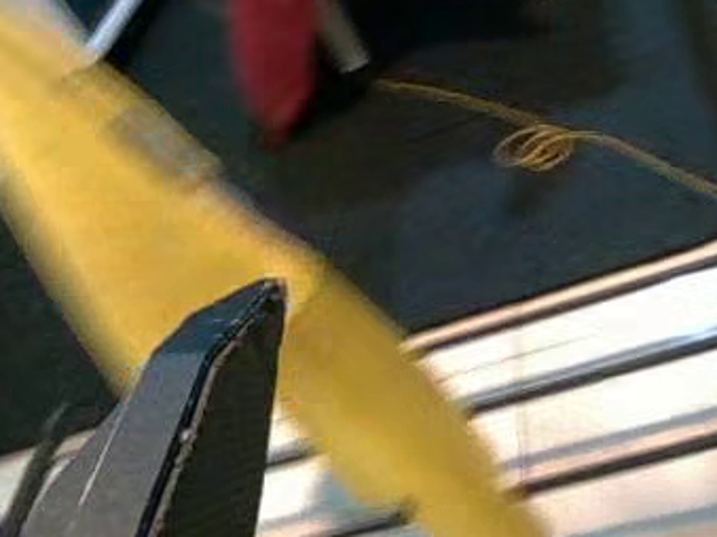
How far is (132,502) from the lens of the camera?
7.7cm

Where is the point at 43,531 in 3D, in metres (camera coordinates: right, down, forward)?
(-0.027, 0.022, 0.080)

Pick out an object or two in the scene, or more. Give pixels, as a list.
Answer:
- shirt [111, 225]

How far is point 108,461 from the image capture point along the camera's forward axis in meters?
0.082

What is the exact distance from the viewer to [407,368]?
650mm

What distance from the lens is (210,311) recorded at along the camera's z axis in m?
0.107

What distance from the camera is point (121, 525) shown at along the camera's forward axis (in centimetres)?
7.5

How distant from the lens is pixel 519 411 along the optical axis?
1010mm

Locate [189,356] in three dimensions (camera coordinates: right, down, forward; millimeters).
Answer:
(-17, 9, 92)

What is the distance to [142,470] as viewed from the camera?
0.080 metres

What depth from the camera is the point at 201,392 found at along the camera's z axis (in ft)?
0.285
